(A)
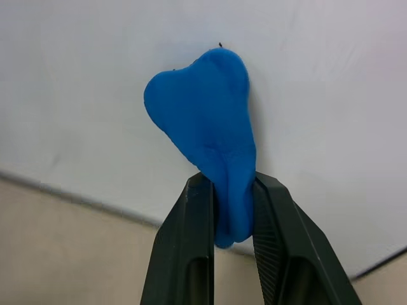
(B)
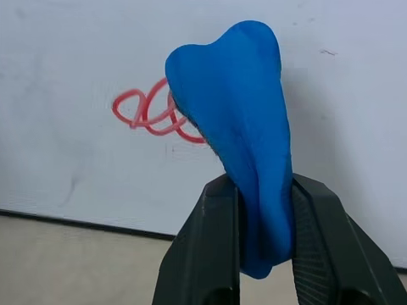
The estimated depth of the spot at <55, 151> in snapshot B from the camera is 7 inches.
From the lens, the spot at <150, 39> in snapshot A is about 4 inches away.
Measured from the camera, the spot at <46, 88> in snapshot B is 6 inches away.
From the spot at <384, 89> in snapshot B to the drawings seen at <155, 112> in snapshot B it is 4 inches.
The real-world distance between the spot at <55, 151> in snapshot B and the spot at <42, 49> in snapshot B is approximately 2 inches.
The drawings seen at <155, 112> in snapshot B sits 6 inches from the camera.
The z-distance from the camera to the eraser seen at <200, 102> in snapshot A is 3 inches.
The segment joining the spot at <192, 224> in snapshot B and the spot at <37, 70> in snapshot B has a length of 5 inches.
